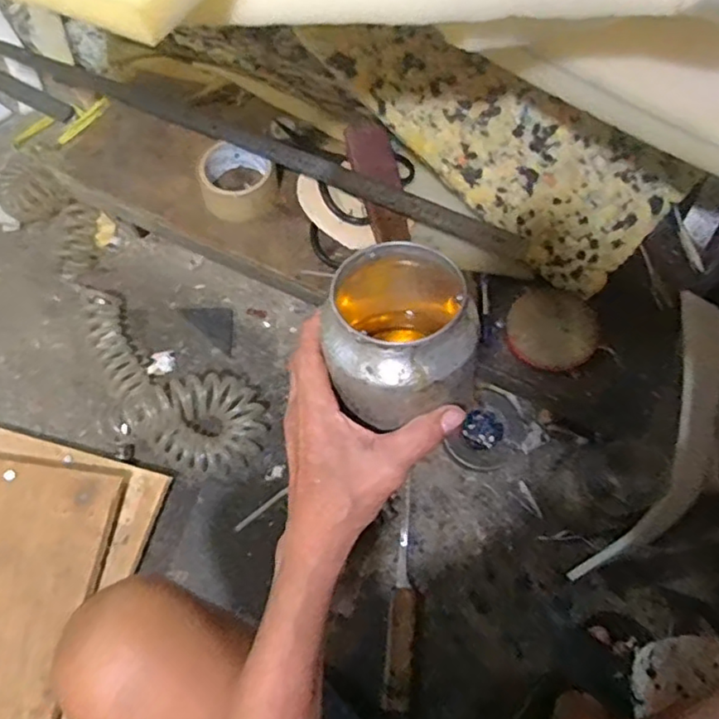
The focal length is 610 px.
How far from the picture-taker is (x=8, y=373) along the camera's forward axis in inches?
35.67

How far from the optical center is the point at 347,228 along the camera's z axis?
73.9cm

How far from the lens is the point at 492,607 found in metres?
0.793

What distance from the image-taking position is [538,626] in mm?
781

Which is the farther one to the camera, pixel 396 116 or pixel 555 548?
pixel 555 548

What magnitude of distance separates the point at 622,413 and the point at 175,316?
64.2 cm

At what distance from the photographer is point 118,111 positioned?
86.1 cm

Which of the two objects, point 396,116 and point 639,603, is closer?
point 396,116

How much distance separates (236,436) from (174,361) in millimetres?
167

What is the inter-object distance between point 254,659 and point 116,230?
80.9 centimetres

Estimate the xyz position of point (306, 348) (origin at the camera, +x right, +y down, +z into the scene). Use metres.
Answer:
(-0.035, -0.007, 0.399)

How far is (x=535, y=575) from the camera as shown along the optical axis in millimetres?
808

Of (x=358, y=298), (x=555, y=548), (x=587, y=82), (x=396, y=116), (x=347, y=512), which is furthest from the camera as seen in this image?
(x=555, y=548)

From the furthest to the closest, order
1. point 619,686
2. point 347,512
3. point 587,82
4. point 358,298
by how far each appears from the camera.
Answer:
point 619,686
point 587,82
point 358,298
point 347,512

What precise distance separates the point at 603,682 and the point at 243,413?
0.557 meters

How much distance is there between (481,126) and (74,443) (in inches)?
26.53

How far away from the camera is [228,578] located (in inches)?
31.75

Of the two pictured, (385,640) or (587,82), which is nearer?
(587,82)

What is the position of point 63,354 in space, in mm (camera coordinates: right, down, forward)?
(-442, -8, 918)

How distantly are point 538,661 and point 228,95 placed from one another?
0.849 metres

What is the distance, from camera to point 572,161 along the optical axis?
2.250ft

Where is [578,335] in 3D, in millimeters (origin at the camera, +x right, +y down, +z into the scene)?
(254, -28, 711)

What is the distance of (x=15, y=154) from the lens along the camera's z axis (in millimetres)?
1014
